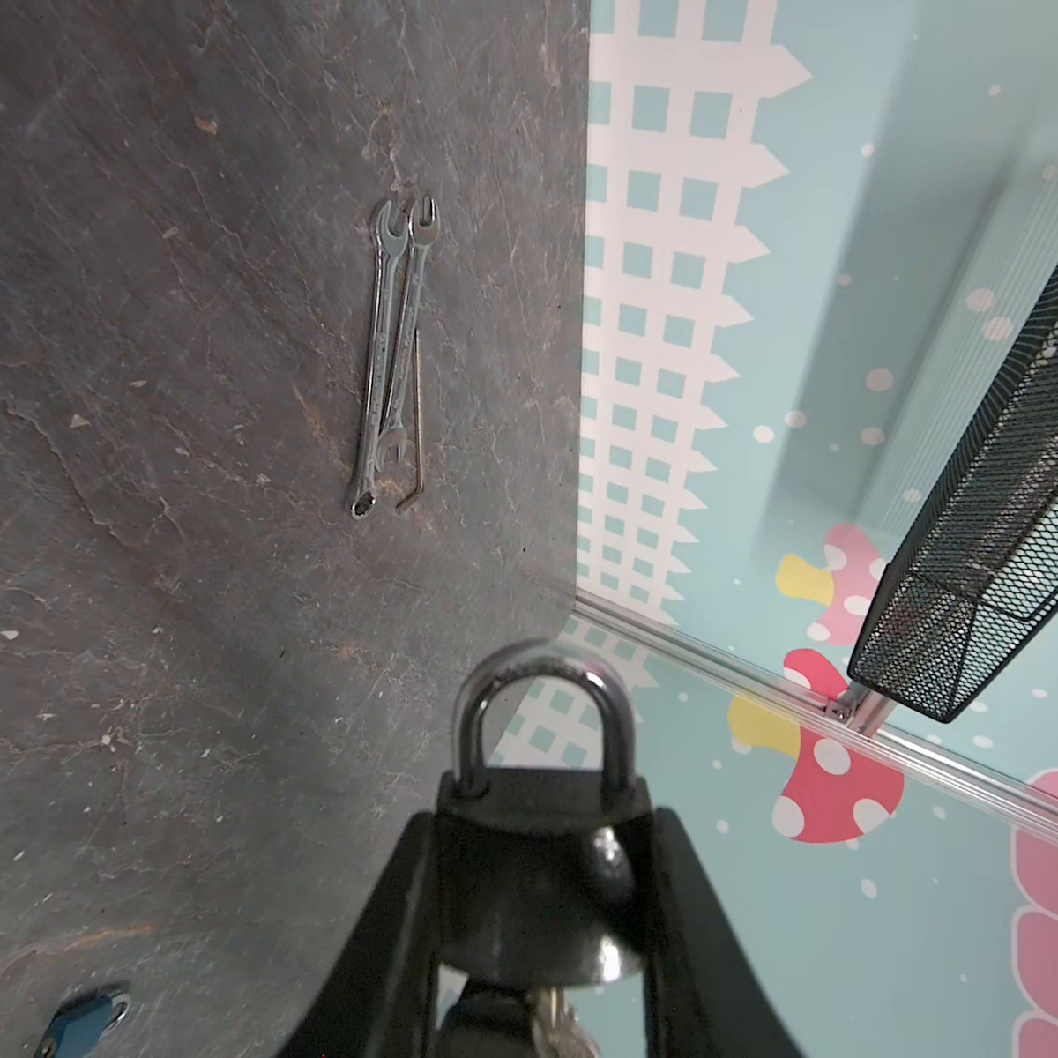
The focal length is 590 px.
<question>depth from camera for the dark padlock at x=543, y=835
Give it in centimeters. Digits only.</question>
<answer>8.3</answer>
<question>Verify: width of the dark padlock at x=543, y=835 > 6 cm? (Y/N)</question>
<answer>N</answer>
